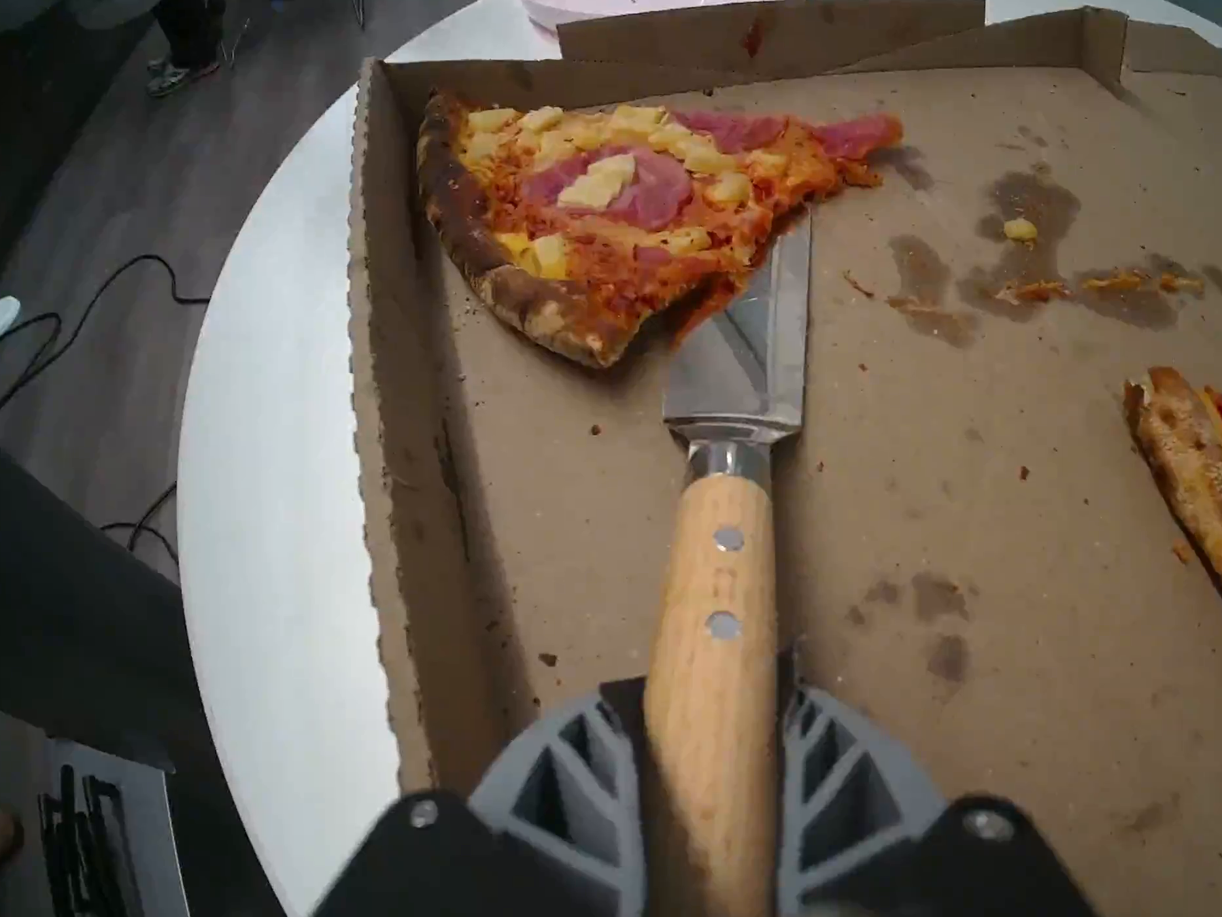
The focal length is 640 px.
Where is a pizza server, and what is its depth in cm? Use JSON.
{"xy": [738, 366], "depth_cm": 19.3}
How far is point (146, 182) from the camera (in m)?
1.596
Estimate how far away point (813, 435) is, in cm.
19.5
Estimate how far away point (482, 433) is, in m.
0.193
